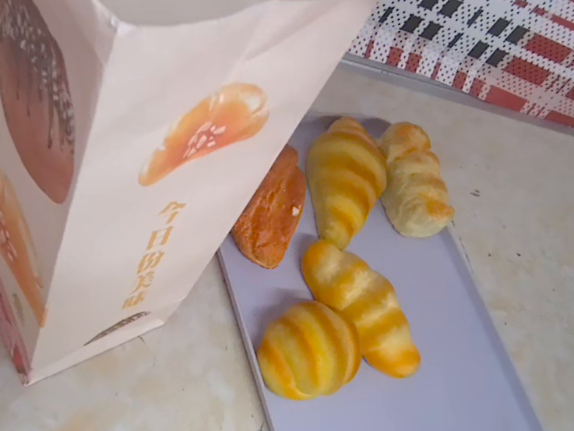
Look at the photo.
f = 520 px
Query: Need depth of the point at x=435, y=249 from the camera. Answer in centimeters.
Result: 57 cm
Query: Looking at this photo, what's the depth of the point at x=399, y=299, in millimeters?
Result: 509 mm
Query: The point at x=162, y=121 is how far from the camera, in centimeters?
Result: 17 cm
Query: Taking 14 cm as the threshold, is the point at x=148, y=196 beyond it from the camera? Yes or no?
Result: yes
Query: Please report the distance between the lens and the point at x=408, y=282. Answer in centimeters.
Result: 53 cm
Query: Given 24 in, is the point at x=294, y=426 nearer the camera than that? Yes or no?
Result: yes
